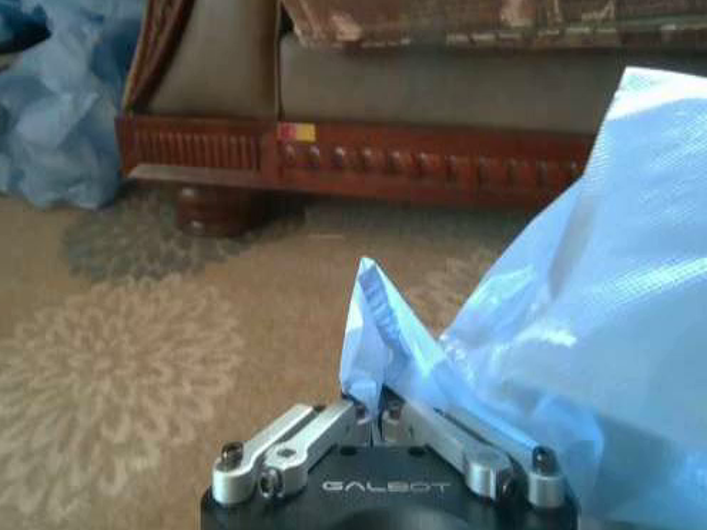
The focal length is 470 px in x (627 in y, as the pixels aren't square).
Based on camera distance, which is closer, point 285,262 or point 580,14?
point 580,14

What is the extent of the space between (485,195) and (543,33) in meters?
0.19

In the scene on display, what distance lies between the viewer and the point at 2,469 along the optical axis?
445mm

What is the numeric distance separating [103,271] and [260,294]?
256 mm

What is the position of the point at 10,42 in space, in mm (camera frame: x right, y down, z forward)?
(-740, -361, 974)

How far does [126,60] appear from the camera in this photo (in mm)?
946

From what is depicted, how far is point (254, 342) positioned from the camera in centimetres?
58.1

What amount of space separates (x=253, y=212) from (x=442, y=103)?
0.36 meters

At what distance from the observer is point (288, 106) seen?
0.67 meters

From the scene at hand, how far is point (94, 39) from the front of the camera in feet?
2.90

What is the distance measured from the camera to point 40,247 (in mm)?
761

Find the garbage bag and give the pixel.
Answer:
[626, 305]

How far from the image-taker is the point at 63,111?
803mm

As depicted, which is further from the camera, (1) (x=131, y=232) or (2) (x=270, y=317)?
(1) (x=131, y=232)

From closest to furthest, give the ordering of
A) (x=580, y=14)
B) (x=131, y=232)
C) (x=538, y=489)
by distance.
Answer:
(x=538, y=489) < (x=580, y=14) < (x=131, y=232)

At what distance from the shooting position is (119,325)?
23.84 inches

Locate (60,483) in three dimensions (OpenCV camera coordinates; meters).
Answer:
(-0.274, 0.153, 0.435)

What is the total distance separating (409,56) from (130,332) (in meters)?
0.46
